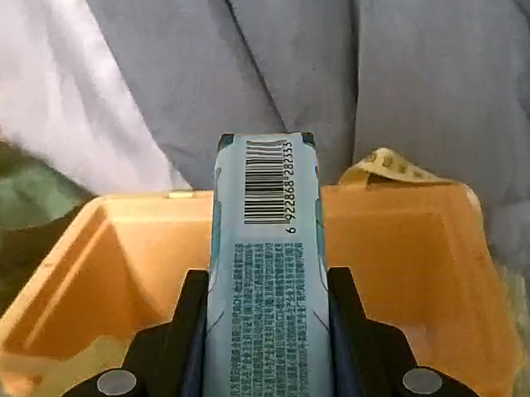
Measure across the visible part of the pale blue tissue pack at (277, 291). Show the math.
True size ≈ 2.4 cm
Edge pixels: (207, 294), (328, 290)
Size in the image = sqrt((328 - 207)^2 + (294 - 290)^2) = 121 px
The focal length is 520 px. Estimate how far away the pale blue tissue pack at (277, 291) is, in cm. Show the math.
Depth = focal length * true size / size in the image = 520 * 2.4 / 121 = 10.3 cm
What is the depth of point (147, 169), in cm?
48.5
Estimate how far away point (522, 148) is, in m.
0.40
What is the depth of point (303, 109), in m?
0.38
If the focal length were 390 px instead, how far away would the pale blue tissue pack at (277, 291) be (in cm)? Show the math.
Depth = focal length * true size / size in the image = 390 * 2.4 / 121 = 7.7 cm
